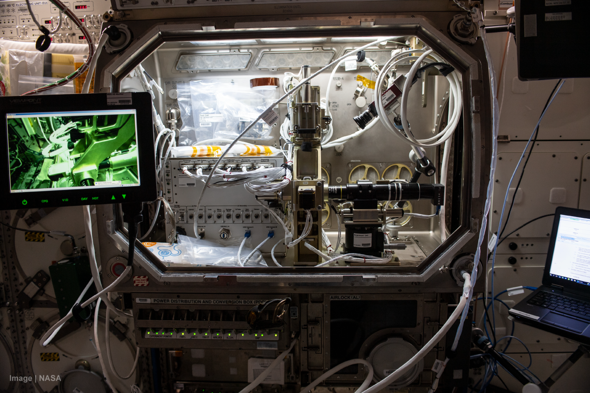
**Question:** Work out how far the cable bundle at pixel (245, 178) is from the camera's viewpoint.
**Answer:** 104.2 centimetres

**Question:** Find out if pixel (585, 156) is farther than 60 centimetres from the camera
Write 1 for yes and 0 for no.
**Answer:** 1

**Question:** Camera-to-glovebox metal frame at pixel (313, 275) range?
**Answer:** 93.0 centimetres

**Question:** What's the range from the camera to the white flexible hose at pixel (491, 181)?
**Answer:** 85.0 centimetres

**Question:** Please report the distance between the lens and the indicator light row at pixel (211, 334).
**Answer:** 95.9 centimetres

